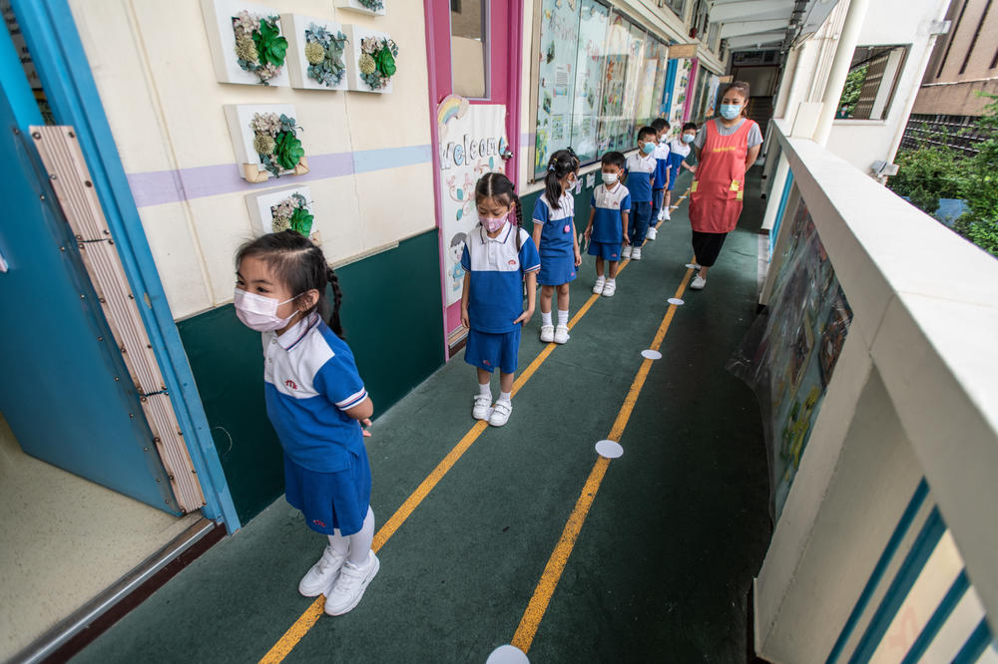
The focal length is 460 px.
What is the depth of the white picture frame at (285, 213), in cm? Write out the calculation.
Endpoints: (247, 209), (314, 209)
True size: about 29.8 cm
Size in the image = 314 - 247 = 67 px
Depth = focal length * true size / size in the image = 460 * 29.8 / 67 = 204.6 cm
